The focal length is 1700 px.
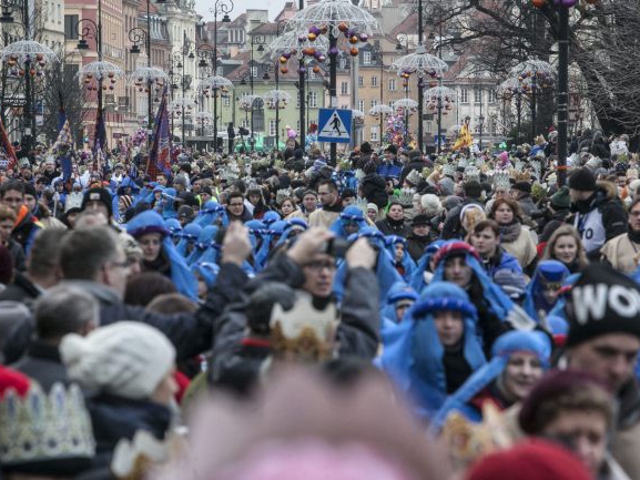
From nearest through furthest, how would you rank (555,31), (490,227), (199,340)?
(199,340) < (490,227) < (555,31)

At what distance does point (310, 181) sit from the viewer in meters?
22.3

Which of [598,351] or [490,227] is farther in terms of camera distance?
[490,227]

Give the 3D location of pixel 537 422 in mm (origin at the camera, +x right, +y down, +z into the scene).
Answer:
(518, 436, 4060)

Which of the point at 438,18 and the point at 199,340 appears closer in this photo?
the point at 199,340

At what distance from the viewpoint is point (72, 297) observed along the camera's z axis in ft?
18.3

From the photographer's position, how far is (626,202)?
1599 cm

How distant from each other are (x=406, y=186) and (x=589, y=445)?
58.4 feet

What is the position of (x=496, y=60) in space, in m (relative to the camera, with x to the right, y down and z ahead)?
(4.84, -4.93, 46.79)

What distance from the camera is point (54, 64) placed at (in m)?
52.4

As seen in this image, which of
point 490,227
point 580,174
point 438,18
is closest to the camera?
point 490,227

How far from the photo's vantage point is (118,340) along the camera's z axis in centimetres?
492

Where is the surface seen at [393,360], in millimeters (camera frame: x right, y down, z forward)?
(302, 499, 7042)

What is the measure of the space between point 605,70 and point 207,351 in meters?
21.7

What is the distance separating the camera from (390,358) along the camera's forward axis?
7.08 m

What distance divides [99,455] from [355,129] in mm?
58127

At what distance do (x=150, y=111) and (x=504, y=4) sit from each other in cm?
1348

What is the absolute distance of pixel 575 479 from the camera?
282cm

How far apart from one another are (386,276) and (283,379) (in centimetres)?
820

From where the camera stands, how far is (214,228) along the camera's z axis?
14.1 m

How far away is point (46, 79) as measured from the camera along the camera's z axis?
57.7 m

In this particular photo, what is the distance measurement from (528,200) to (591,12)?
750 inches

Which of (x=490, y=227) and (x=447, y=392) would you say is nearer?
(x=447, y=392)
